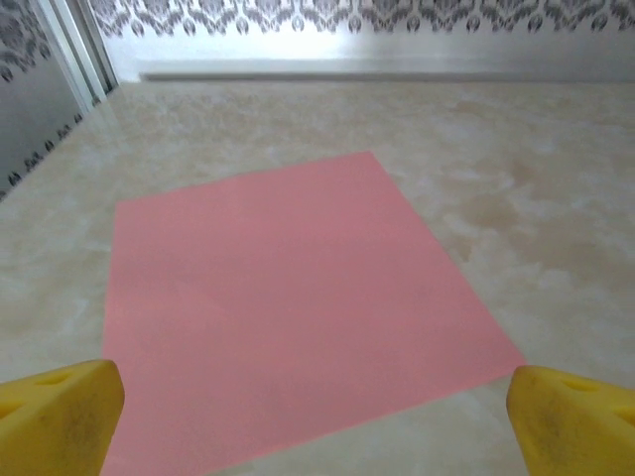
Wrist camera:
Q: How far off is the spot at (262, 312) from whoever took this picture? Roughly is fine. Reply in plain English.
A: Somewhere near 209 millimeters.
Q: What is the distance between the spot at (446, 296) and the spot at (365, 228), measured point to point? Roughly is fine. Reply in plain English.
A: About 67 millimeters apart.
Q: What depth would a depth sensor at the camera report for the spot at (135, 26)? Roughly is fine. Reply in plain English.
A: Approximately 430 millimeters.
